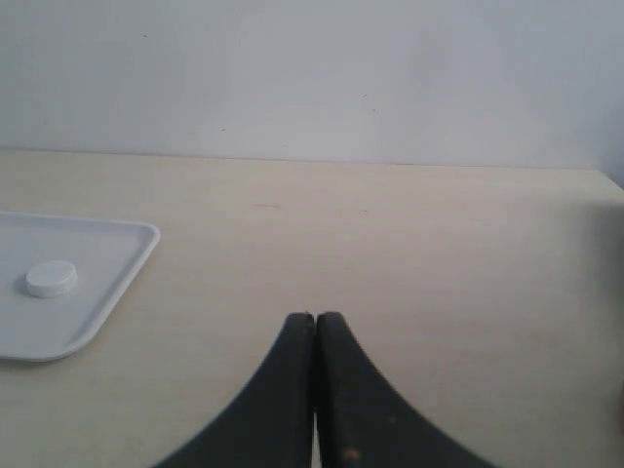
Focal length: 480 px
<question>Please tell me the depth of the surface at (357, 237) as seen from the camera. No need to be exact.</question>
<answer>approx. 519 mm</answer>
<question>The tray — depth? No need to be exact.</question>
<answer>approx. 475 mm</answer>
<question>What is the distance between the camera and the cap? No need to be exact.</question>
<answer>approx. 425 mm</answer>
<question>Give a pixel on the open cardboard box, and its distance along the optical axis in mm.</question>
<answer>I can't answer that: there isn't an open cardboard box in the photo.</answer>
<question>What's the spatial distance between the surface at (476, 188) and the surface at (273, 56)? No need to be exact.</question>
<answer>approx. 315 mm</answer>
